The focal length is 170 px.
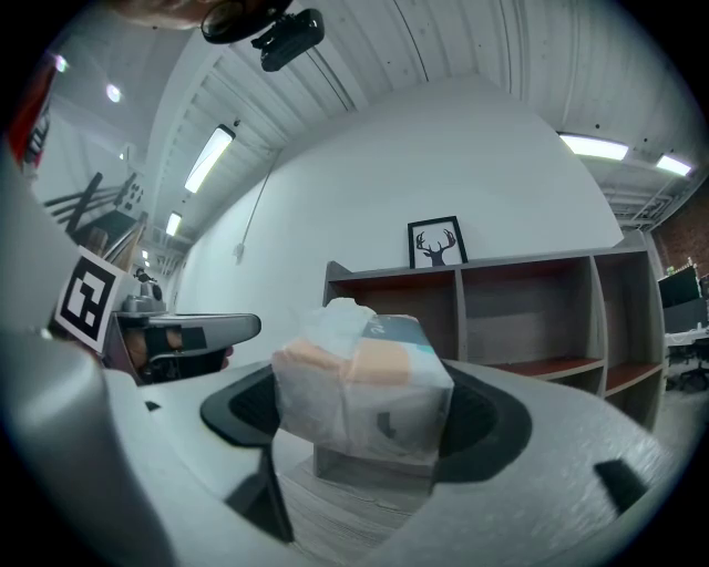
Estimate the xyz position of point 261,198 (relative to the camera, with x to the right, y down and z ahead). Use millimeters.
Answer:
(-783, -685, 1215)

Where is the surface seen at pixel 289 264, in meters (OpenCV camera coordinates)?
(-0.310, -0.077, 0.754)

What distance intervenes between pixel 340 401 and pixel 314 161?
129.7 cm

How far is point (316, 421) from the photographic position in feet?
0.212

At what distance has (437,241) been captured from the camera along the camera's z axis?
444mm

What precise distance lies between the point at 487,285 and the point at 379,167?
0.649 m

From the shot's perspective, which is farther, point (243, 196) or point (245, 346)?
point (243, 196)

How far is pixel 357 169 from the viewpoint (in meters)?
0.735

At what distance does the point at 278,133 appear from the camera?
4.281ft

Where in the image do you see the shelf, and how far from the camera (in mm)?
(497,316), 330 mm

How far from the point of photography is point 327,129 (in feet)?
3.646

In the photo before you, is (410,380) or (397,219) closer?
(410,380)

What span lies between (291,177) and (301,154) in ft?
0.958

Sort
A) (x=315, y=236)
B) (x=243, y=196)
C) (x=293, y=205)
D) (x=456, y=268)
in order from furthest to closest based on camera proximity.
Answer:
(x=243, y=196) → (x=293, y=205) → (x=315, y=236) → (x=456, y=268)

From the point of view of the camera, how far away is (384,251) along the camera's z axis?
535mm

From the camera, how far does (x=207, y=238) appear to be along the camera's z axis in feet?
6.412

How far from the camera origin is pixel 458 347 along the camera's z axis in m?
0.282
